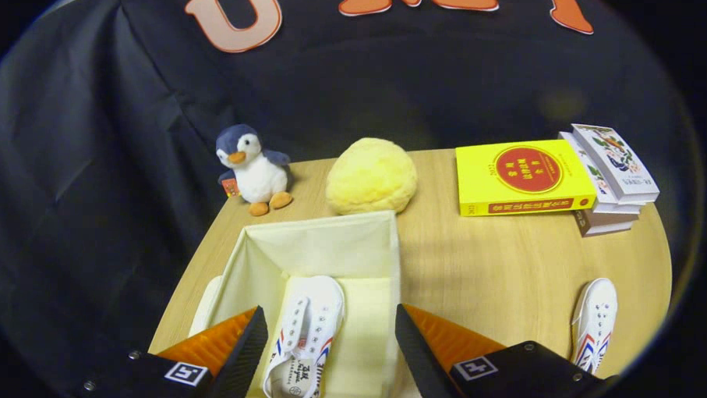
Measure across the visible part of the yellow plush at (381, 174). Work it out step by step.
Real size ≈ 15.4 cm
Endpoints: (327, 176), (416, 174)
Apparent size = √((416 − 327)² + (176 − 174)²) = 89 px
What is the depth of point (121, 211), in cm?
70.3
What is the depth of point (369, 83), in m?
0.55
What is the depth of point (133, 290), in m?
0.70
